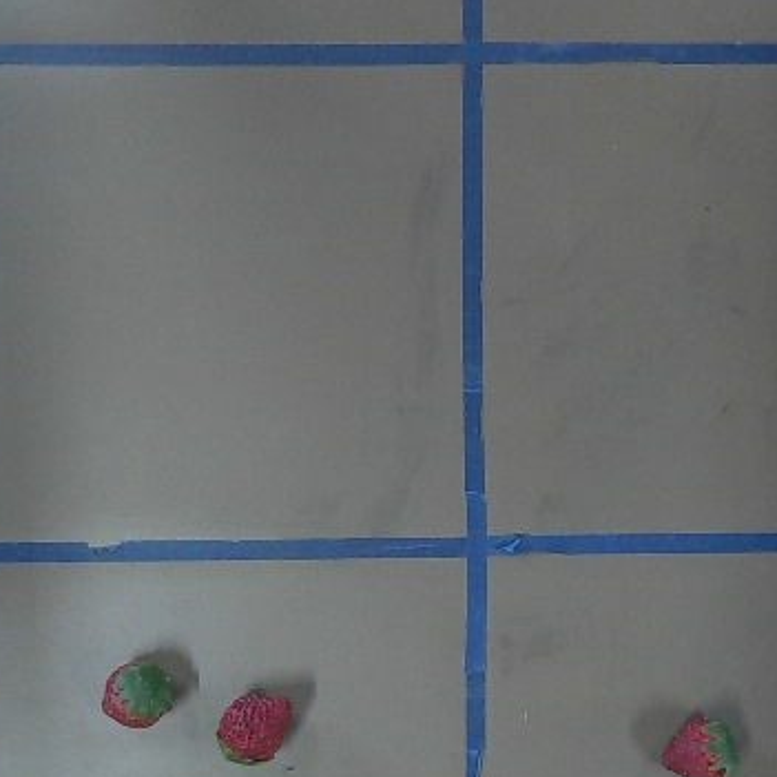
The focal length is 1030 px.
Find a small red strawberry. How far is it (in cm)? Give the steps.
Position in the image: (255, 722)
Edge pixels: (246, 762), (263, 694)
Apparent span = sqrt((263 - 246)^2 + (762 - 694)^2) = 70 px
Real span: about 3.3 cm
Distance = focal length * real span / apparent span = 1030 * 3.3 / 70 = 48.6 cm
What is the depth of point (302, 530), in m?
0.504
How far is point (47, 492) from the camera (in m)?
0.499
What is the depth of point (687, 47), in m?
0.496
